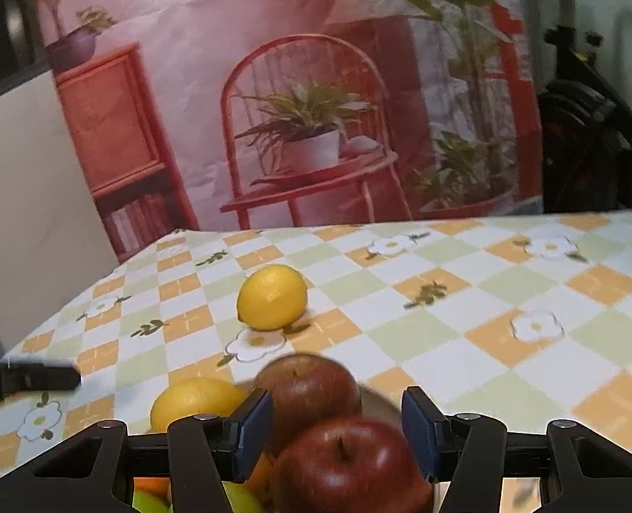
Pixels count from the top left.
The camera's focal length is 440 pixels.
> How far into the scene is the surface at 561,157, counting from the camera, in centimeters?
That's 120.5 centimeters.
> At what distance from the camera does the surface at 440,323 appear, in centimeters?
Estimated at 33.2 centimeters.
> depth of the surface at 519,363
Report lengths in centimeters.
26.5 centimeters.
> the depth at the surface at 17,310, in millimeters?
Depth: 1185 millimeters.
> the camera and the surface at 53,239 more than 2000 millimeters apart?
no
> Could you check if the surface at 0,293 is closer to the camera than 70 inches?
yes
